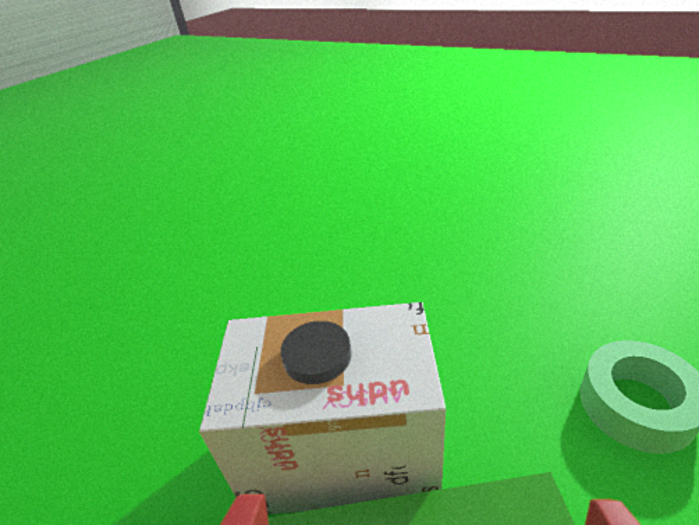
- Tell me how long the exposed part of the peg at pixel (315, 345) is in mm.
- 6 millimetres.
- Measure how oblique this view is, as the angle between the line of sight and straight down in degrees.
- 52°.
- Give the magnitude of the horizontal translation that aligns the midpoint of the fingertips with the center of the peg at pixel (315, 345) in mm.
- 83 millimetres.
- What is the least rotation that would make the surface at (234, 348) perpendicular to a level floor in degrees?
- 90°.
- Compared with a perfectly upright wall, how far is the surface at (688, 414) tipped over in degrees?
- 90°.
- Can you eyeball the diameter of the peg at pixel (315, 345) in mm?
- 28 millimetres.
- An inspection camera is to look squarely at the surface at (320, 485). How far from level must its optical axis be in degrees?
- 0°.
